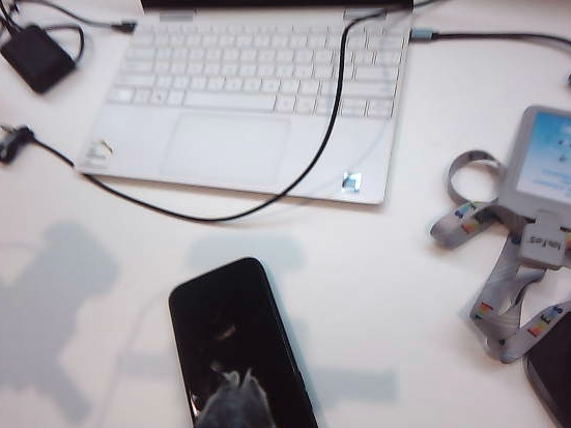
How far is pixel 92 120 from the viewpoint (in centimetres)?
48.9

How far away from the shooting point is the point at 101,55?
52.9 centimetres

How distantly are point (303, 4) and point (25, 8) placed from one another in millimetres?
371

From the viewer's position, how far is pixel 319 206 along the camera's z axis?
0.39m

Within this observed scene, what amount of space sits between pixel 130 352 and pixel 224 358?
8.3cm

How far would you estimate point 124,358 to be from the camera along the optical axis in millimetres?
373

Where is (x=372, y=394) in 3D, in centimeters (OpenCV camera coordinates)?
(5.9, 12.3, 32.5)

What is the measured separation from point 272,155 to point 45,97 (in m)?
0.28

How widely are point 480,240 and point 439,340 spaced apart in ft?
0.27

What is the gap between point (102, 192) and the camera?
44.7cm

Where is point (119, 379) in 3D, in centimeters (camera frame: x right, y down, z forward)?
(-12.8, 12.8, 36.7)

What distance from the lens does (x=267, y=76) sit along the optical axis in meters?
0.45

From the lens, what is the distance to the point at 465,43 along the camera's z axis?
0.43m

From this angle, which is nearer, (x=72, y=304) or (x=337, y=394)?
(x=337, y=394)

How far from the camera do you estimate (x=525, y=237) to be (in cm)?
32.1

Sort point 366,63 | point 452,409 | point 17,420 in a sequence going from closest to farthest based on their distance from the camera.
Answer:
1. point 452,409
2. point 17,420
3. point 366,63

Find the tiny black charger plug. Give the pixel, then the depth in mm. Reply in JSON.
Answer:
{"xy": [12, 144], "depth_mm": 485}

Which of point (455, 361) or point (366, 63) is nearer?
point (455, 361)
